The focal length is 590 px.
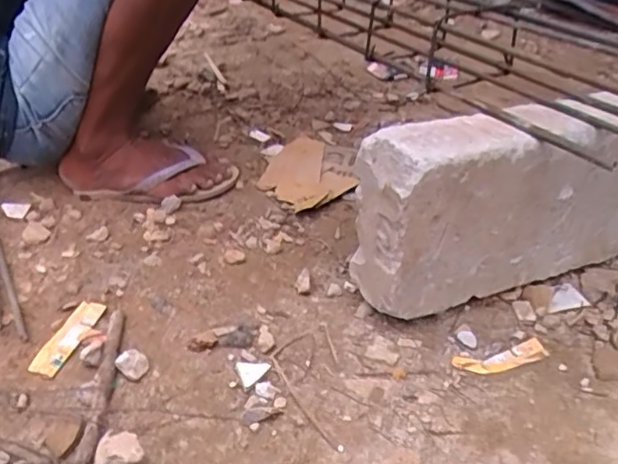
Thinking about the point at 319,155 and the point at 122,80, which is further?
the point at 319,155

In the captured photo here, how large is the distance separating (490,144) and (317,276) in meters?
0.285

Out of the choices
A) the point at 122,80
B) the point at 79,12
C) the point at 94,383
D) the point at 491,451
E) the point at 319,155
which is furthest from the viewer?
the point at 319,155

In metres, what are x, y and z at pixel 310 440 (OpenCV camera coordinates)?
(0.001, 0.199, 0.567)

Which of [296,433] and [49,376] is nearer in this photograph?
[296,433]

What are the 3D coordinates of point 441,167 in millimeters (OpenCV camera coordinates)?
(131, -64, 587)

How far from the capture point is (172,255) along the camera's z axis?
2.765 feet

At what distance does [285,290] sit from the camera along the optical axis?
30.23 inches

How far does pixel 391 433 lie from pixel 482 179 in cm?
27.3

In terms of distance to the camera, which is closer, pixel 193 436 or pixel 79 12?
pixel 193 436

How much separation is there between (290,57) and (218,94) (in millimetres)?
284

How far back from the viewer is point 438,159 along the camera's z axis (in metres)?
0.592

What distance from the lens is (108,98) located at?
0.900 meters

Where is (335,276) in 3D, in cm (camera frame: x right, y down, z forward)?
(3.6, 5.9, 79.1)

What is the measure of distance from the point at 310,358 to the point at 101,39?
1.724 feet

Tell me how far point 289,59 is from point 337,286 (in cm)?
96.5

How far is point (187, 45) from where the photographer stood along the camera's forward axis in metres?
1.854

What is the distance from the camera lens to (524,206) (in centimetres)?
67.1

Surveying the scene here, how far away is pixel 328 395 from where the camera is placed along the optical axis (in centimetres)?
61.8

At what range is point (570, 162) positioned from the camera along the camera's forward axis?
65.0 cm

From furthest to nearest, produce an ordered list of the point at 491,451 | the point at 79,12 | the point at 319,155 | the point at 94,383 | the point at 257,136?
the point at 257,136 > the point at 319,155 > the point at 79,12 > the point at 94,383 > the point at 491,451

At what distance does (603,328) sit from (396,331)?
24.3 cm

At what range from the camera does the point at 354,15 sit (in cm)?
108.5
